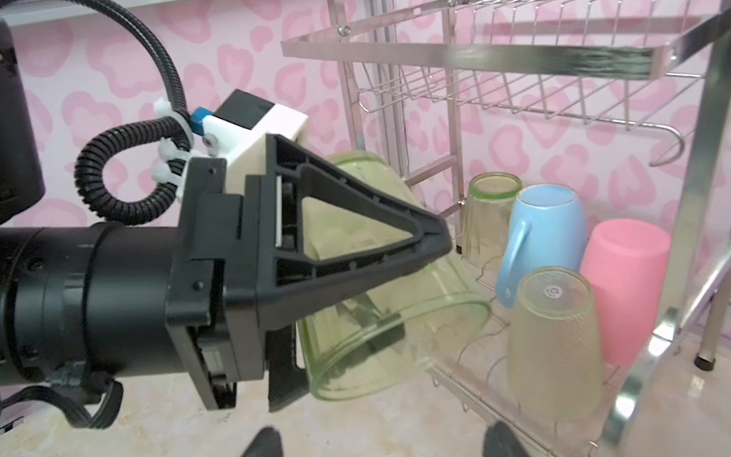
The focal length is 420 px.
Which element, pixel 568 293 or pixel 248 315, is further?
pixel 568 293

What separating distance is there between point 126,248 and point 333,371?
0.089 metres

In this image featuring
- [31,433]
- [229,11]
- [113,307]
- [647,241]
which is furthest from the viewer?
[229,11]

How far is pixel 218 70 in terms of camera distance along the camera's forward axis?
0.587 metres

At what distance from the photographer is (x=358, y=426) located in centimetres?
42.3

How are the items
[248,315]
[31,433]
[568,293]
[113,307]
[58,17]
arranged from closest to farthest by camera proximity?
[248,315], [113,307], [568,293], [58,17], [31,433]

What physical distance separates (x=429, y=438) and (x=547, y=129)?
383 mm

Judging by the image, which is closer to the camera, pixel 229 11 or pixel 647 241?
pixel 647 241

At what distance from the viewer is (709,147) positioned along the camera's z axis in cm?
20.1

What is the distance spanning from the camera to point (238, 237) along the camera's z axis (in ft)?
0.471

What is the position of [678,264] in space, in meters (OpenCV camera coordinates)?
(0.181, 0.019, 0.236)

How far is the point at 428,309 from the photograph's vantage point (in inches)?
6.76

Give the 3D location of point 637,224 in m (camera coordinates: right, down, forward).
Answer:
(0.237, -0.004, 0.356)

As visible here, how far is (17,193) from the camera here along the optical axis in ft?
0.470

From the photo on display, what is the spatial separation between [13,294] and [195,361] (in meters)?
0.064

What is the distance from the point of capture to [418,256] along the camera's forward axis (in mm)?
158

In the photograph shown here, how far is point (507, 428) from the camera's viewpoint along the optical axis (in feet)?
0.293

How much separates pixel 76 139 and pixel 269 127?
0.423 metres

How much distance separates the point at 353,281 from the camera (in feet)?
0.470

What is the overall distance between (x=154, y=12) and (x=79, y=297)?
494 millimetres

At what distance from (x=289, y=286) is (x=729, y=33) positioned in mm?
214

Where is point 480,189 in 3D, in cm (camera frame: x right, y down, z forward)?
(13.6, -4.3, 48.7)

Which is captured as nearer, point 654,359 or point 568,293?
point 654,359
